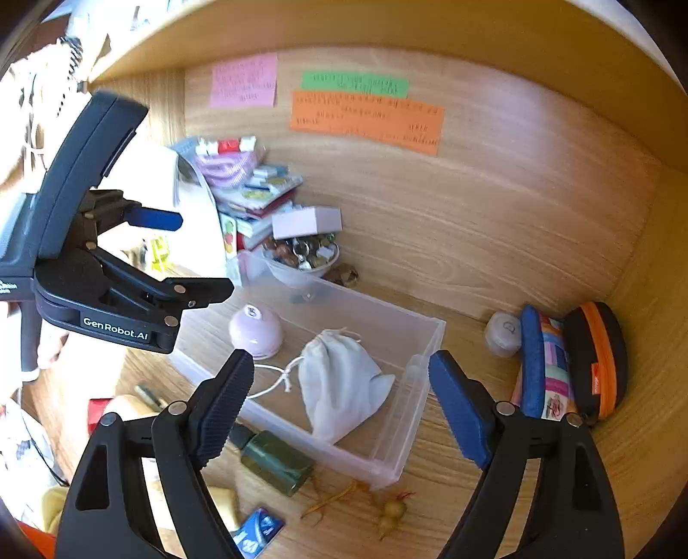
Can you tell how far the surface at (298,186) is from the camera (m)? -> ~0.376 m
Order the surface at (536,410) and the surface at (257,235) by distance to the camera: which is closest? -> The surface at (536,410)
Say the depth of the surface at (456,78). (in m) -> ~0.206 m
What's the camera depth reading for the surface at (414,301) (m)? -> ~0.387 m
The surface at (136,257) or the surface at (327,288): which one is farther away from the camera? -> The surface at (136,257)
